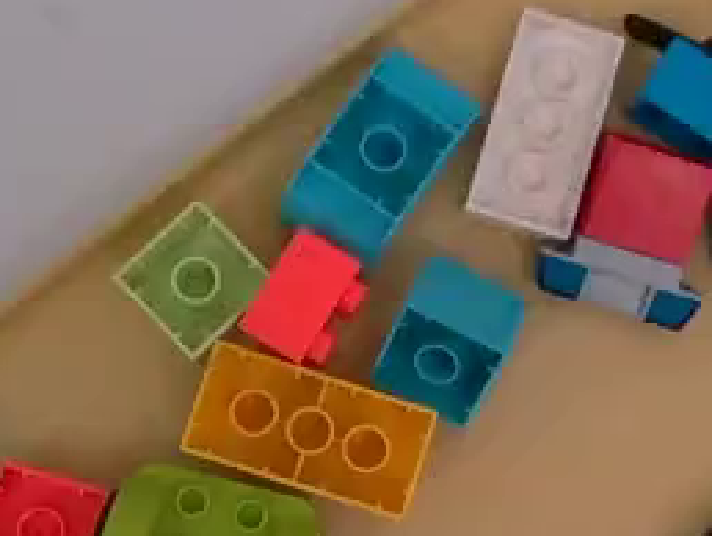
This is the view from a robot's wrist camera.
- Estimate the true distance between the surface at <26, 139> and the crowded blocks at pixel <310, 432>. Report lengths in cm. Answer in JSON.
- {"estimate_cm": 12.5}
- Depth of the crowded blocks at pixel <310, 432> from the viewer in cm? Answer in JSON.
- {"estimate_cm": 29.8}
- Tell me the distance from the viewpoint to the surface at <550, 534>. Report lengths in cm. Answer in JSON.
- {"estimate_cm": 31.3}
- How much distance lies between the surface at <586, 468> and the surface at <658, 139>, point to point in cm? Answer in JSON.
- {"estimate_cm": 10.2}
